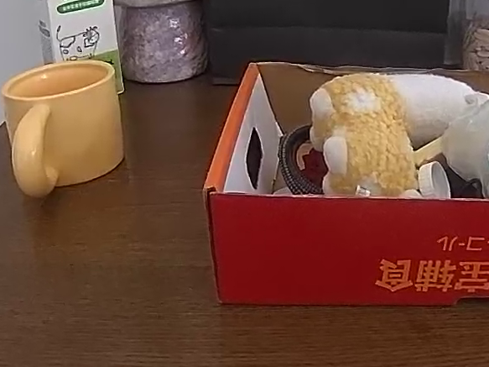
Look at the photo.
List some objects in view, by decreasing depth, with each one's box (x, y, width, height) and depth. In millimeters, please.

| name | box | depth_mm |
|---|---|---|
| yellow mug | [2, 60, 121, 137] | 434 |
| plush toy | [310, 73, 178, 124] | 368 |

